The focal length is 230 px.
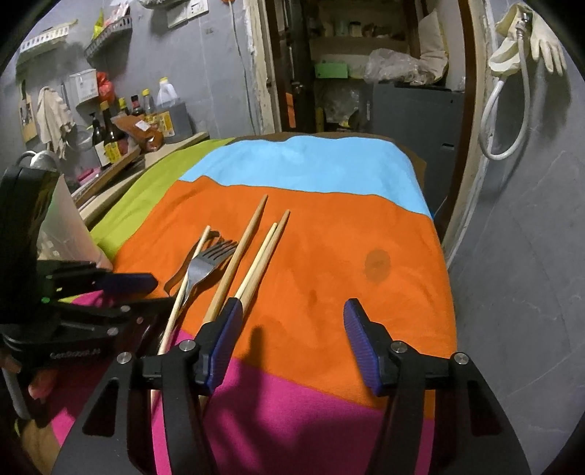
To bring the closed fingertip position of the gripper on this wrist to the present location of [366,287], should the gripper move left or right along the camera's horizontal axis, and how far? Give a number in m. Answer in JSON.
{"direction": "right", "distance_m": 0.054}

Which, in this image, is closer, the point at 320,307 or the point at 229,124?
the point at 320,307

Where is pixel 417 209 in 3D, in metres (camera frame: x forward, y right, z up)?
(0.212, 0.137, 0.037)

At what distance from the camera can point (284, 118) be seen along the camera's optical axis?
718 mm

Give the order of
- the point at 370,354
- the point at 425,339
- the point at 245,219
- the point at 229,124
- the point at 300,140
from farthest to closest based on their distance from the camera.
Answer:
the point at 229,124, the point at 300,140, the point at 245,219, the point at 425,339, the point at 370,354

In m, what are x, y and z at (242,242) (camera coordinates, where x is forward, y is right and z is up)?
(0.200, -0.043, 0.002)

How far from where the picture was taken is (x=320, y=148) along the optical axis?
1.086ft

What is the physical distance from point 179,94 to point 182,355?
0.876 metres

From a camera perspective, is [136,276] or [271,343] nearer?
[271,343]

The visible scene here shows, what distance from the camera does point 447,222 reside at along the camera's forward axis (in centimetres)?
76.4

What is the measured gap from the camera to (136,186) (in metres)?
0.344

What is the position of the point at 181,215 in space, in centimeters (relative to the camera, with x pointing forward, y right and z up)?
(25.2, -13.4, 3.6)

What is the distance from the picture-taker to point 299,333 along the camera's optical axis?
0.134 metres

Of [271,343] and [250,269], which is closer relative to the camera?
[271,343]

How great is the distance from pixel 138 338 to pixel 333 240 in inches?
6.83

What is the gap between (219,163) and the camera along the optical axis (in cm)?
33.3

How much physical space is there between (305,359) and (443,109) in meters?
1.125

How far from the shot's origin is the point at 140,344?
0.118 meters

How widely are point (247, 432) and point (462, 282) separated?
1.001m

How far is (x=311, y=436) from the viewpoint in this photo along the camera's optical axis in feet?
0.275

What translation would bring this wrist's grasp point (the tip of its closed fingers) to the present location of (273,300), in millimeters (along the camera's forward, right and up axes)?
(27, -13, -3)

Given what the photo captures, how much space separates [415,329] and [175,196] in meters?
0.315

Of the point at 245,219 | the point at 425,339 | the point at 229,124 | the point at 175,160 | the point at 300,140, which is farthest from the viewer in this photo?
the point at 229,124

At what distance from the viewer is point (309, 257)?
0.184 metres

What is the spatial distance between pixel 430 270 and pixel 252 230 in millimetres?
165

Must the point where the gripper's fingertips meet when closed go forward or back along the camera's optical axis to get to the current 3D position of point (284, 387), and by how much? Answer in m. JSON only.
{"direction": "back", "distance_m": 0.022}

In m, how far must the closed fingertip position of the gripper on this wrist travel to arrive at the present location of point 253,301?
0.039
